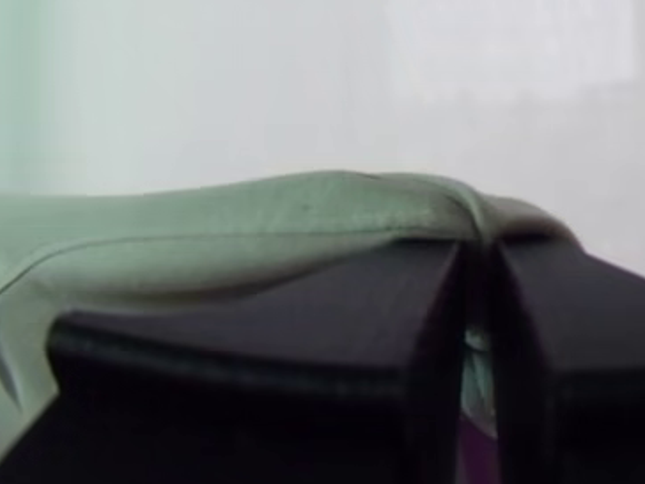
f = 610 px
> Find the depth of the spot at pixel (420, 259).
Around 0.084 m
> How far from the camera would you say the spot at pixel (316, 419) is?
Around 0.044 m
> Could you check if the spot at pixel (619, 52) is closer to the camera than 0.66 m?
Yes
> How far back from the lens is the spot at pixel (571, 121)?
Around 0.372 m
> Please tell me the depth of the spot at pixel (282, 64) as seen from the camera.
Around 0.479 m
> From where this photo was taken, how far away is the spot at pixel (481, 48)?
Around 0.392 m
> Give me the direct distance from the spot at pixel (571, 121) to the spot at pixel (481, 48).
Around 0.081 m
